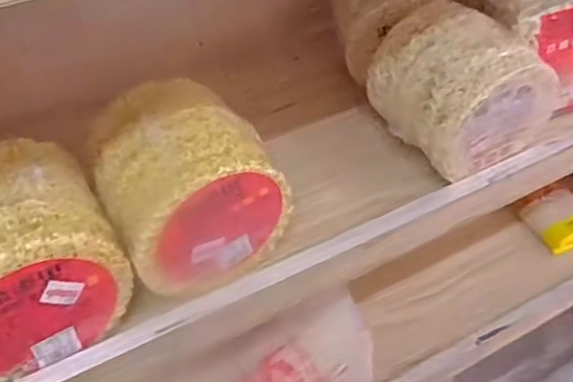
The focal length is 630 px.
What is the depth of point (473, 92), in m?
0.476
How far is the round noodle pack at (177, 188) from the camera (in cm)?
45.2
